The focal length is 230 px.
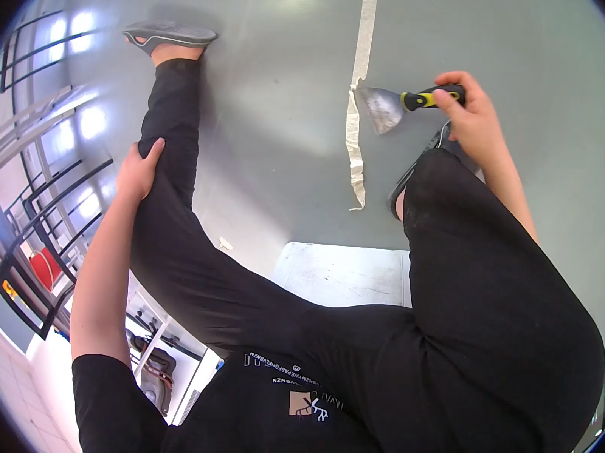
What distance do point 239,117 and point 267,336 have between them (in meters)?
0.448

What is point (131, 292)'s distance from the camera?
117.8 cm

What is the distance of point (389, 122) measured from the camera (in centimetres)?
35.2

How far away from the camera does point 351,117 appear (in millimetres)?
408

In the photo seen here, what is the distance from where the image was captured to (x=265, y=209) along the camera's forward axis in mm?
617

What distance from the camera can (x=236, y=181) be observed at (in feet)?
1.934

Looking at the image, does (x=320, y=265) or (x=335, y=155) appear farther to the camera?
(x=320, y=265)

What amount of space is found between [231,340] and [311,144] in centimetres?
41.9

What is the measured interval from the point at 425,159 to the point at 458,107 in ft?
0.313

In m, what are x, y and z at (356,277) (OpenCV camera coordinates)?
(0.123, 0.118, 0.518)

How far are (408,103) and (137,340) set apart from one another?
8.201 ft

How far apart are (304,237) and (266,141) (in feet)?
0.911

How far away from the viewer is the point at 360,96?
0.372 meters

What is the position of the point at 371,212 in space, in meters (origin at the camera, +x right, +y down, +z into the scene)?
(0.160, -0.033, 0.521)

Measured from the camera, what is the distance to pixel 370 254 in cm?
56.9

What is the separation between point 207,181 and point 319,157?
33.6 cm

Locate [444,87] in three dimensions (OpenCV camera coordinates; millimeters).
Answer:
(183, -183, 220)

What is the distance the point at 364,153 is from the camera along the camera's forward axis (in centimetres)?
44.8

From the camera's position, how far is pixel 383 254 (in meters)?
0.558
